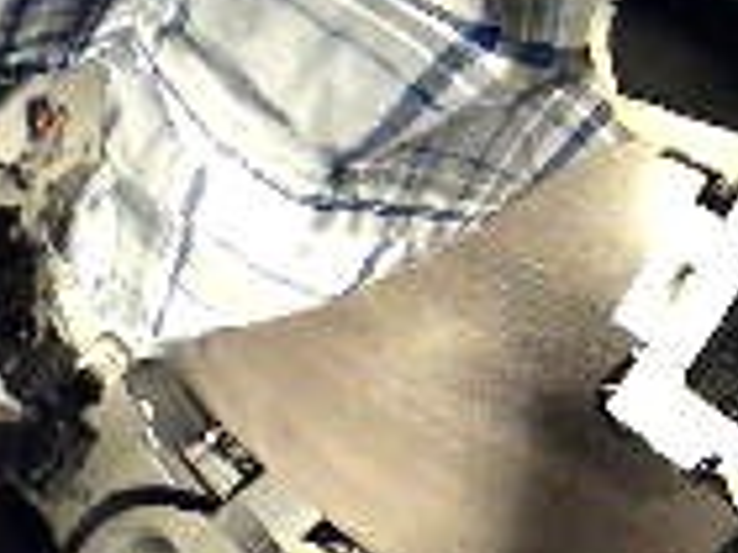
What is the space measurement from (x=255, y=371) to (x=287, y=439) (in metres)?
0.064

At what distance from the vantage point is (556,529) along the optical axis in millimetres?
115

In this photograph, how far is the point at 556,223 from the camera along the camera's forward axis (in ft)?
0.259

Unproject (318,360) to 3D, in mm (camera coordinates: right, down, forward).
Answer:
(-25, 39, 193)

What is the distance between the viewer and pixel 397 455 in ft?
0.579

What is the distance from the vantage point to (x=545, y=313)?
8.9 cm

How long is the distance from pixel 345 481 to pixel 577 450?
0.630ft

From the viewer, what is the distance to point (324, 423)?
8.84 inches

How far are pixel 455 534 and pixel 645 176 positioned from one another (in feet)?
0.615

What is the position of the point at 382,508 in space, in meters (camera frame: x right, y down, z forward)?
(0.000, 0.139, 0.223)

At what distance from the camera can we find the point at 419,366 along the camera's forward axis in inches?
5.37

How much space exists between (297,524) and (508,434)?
0.456 metres

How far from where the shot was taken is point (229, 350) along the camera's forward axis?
0.300 m

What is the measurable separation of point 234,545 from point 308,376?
0.361 metres

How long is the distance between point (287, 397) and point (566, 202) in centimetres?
21.6

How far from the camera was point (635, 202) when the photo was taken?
6.3cm

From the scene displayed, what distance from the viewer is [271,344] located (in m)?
0.232

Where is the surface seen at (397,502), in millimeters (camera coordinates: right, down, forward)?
(9, 124, 203)
